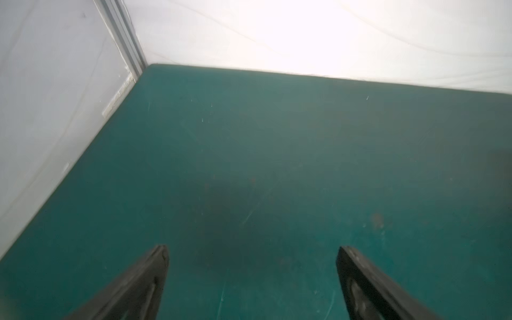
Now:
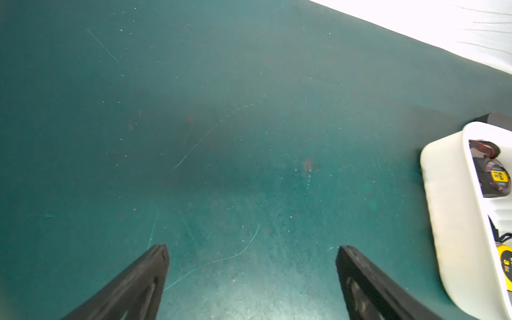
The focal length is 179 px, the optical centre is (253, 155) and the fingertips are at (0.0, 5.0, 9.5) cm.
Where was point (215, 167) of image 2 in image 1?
[279, 223]
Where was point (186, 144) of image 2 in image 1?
[250, 202]
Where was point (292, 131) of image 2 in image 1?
[350, 185]
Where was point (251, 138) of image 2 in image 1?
[310, 194]
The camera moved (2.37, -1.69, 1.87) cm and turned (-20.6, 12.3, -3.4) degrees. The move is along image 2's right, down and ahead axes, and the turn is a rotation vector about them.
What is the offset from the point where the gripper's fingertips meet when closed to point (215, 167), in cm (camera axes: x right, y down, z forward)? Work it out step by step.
Match in image 1: (279, 223)
Lens distortion: small
Without the rotation = (279, 223) rotated by (20.6, -12.3, 3.4) degrees = (238, 155)
Disparity in x = 238 - 215 = 23 px
Pixels from centre = 238 - 253 = -15 px
Depth = (focal length * move right - pixels from centre * move ahead) / disparity = (179 * 2.37 - (-15) * 1.87) / 23 = (424.23 - (-28.05)) / 23 = 452.28 / 23 = 19.7 cm
Right of the camera = (x - centre x) * depth / focal length = (215 - 253) * 19.7 / 179 = -4.2 cm
Down from the camera = (y - centre y) * depth / focal length = (167 - 155) * 19.7 / 179 = 1.3 cm
Offset = (right, down, depth) - fingertips = (-4.2, 1.3, 19.7) - (0.0, 5.0, 9.5) = (-4.2, -3.7, 10.2) cm
Would closing now pinch that exact spot? no
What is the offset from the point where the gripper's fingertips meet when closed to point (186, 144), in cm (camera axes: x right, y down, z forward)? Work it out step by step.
Match in image 1: (250, 202)
Lens distortion: small
Without the rotation = (250, 202) rotated by (20.6, -12.3, 3.4) degrees = (210, 135)
Disparity in x = 210 - 186 = 24 px
Pixels from centre = 210 - 253 = -43 px
Depth = (focal length * move right - pixels from centre * move ahead) / disparity = (179 * 2.37 - (-43) * 1.87) / 24 = (424.23 - (-80.41)) / 24 = 504.64 / 24 = 21.0 cm
Right of the camera = (x - centre x) * depth / focal length = (186 - 253) * 21.0 / 179 = -7.9 cm
Down from the camera = (y - centre y) * depth / focal length = (144 - 155) * 21.0 / 179 = -1.3 cm
Offset = (right, down, depth) - fingertips = (-7.9, -1.3, 21.0) - (0.0, 5.0, 9.5) = (-7.9, -6.3, 11.5) cm
Would closing now pinch that exact spot? no
